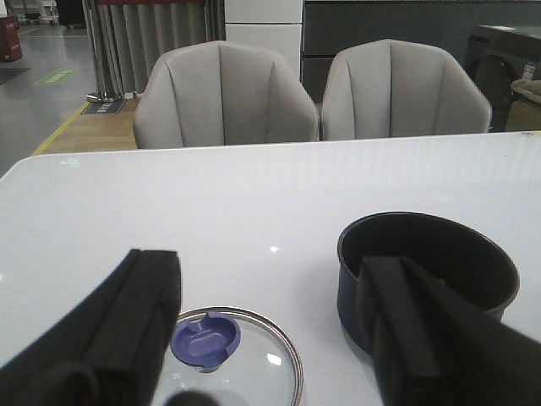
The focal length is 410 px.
Question: Can you tell how far the spot at pixel (266, 243) is from the camera?
Answer: 0.589 metres

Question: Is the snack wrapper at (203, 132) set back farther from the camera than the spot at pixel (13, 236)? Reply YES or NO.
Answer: not in frame

Question: Identify whichever of the spot at pixel (466, 341) and the pot at (439, 240) lies farther from the camera.
Answer: the pot at (439, 240)

Question: Compute the depth of the spot at pixel (253, 259) in camera coordinates.
Answer: 0.555 metres

